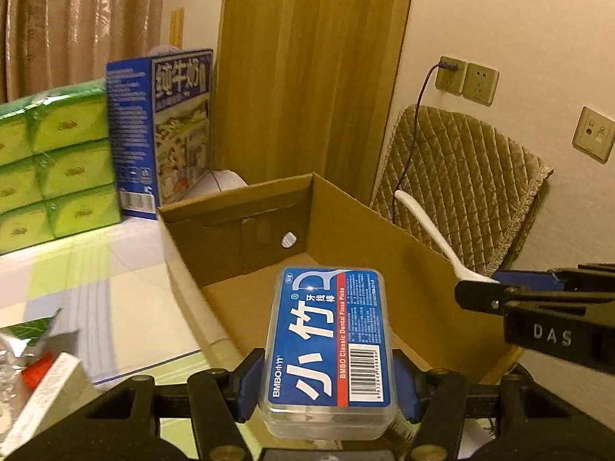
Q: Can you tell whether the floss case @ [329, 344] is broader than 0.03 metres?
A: Yes
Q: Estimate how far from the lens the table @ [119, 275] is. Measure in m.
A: 0.432 metres
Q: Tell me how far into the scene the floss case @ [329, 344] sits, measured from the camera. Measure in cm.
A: 14.2 centimetres
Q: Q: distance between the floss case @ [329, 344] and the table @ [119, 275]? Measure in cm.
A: 42.0 centimetres
